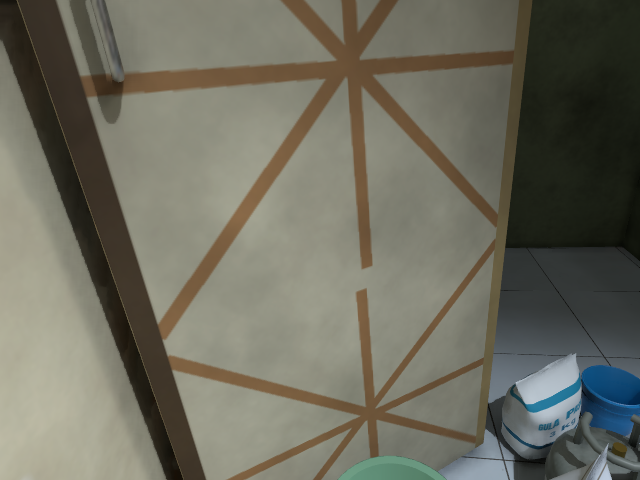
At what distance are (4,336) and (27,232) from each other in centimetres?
10.9

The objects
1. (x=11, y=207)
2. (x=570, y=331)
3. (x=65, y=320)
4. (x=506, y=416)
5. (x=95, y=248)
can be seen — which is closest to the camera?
(x=11, y=207)

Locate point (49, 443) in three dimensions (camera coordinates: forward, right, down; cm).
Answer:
(45.0, -30.7, 23.1)

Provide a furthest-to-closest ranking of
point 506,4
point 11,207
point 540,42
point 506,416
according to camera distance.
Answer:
point 540,42, point 506,416, point 506,4, point 11,207

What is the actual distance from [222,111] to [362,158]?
209 millimetres

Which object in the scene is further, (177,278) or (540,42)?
(540,42)

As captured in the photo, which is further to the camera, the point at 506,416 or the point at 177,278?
the point at 506,416

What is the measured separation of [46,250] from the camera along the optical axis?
45.0 centimetres

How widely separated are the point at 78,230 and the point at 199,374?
9.98 inches

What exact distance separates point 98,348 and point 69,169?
23.5 cm

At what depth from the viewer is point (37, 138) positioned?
1.446ft

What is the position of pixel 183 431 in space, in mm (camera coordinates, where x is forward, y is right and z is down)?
(589, -203, 285)

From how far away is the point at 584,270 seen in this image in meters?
1.757

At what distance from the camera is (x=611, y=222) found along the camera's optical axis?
1.882m

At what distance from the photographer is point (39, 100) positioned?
0.444 meters

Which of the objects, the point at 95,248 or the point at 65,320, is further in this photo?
the point at 95,248

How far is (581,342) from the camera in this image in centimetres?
134.4

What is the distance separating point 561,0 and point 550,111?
42.2cm

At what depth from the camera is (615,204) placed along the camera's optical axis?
1.845 m

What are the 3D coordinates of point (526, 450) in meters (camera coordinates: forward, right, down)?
(0.963, 0.502, 0.512)

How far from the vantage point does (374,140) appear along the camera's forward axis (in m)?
0.573

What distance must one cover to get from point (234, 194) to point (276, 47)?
183mm

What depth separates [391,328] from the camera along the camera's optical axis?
0.720 m
